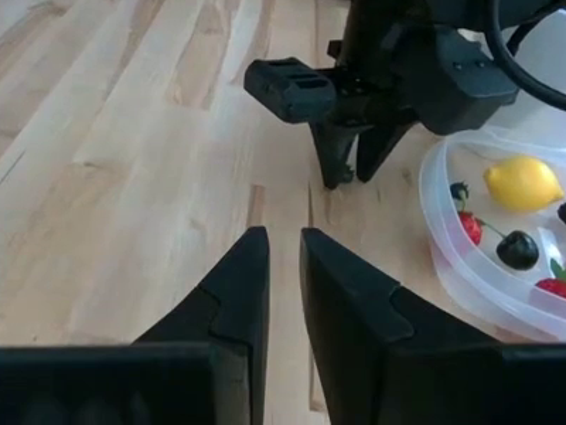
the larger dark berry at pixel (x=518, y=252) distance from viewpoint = 31 cm.
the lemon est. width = 5 cm.
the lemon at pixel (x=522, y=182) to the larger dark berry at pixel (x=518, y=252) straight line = 7 cm.
